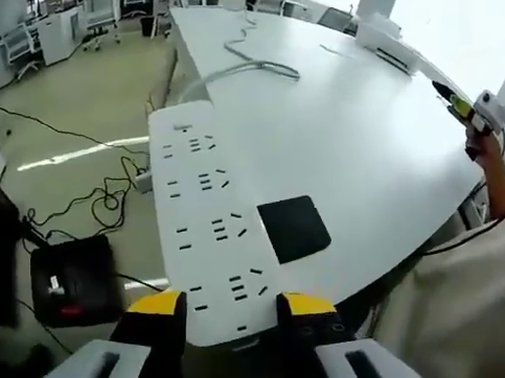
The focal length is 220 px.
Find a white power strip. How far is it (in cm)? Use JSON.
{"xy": [206, 228], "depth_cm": 14.9}
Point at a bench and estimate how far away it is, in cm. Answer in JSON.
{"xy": [371, 149], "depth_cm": 25.0}
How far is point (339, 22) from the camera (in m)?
1.94
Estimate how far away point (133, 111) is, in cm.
138.3
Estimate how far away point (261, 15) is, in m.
0.80
